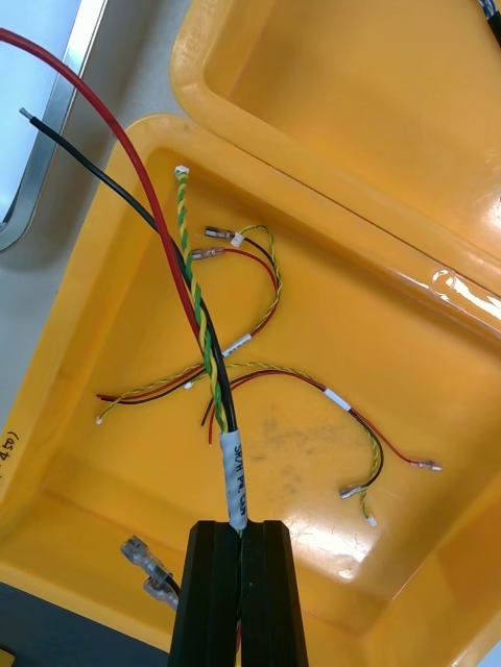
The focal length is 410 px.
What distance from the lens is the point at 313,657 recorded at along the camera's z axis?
321 mm

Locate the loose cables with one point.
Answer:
[355,417]

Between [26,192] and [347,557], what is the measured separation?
1.154ft

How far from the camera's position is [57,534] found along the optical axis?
0.996ft

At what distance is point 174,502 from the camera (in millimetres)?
323

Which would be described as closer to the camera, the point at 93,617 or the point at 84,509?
the point at 93,617

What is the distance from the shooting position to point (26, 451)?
0.808ft

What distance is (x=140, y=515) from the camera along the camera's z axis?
12.91 inches

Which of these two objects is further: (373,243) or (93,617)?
(93,617)

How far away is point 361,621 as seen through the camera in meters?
0.35

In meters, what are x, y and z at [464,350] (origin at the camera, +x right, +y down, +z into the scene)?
(0.152, 0.012, 0.279)

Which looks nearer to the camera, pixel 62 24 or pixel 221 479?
pixel 62 24

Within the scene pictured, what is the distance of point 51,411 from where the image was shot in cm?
25.7

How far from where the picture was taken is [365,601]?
0.34 meters

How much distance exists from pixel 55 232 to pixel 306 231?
0.539 ft

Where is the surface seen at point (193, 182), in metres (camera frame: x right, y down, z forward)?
(-0.029, -0.092, 0.252)

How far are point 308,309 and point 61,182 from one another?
180mm

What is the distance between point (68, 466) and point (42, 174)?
0.21 meters
